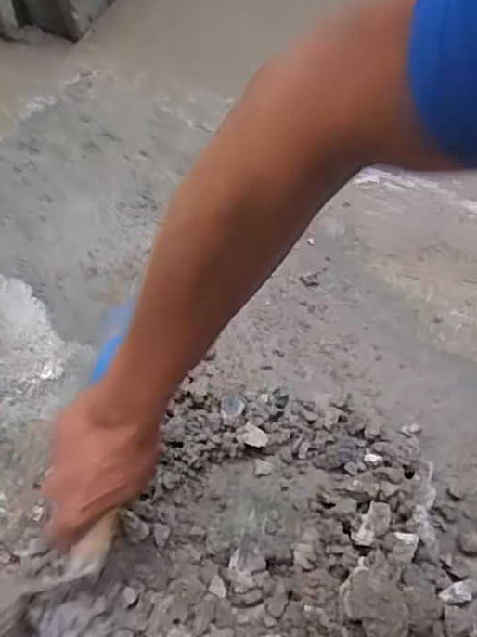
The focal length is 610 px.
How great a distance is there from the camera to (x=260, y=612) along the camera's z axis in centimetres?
47.4

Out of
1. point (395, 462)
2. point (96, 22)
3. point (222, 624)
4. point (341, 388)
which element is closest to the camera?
point (222, 624)

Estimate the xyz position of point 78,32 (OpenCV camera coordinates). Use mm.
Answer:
(-238, -425, 884)

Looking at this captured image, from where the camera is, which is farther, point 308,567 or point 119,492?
point 308,567

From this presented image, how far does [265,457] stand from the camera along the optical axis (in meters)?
0.56

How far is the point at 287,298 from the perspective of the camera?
64.4 centimetres

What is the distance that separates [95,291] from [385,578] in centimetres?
40.1

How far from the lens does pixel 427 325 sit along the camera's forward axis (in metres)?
0.61

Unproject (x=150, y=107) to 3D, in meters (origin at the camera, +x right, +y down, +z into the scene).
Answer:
(-0.118, -0.284, 0.806)

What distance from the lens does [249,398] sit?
58.7cm

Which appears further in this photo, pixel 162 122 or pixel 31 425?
pixel 162 122

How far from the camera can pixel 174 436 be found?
0.56 m

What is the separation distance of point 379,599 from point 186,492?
18.2 centimetres

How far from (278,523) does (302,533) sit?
23mm

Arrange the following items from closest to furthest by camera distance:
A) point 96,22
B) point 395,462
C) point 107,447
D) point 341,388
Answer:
1. point 107,447
2. point 395,462
3. point 341,388
4. point 96,22

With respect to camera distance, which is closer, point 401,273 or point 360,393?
point 360,393

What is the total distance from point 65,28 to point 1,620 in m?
0.80

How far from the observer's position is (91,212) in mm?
716

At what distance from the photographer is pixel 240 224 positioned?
0.914 ft

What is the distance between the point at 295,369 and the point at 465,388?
0.16 metres

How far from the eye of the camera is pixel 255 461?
1.837 feet

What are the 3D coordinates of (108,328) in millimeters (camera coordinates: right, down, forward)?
(-138, 10, 646)

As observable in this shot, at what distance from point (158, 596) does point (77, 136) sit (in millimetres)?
573
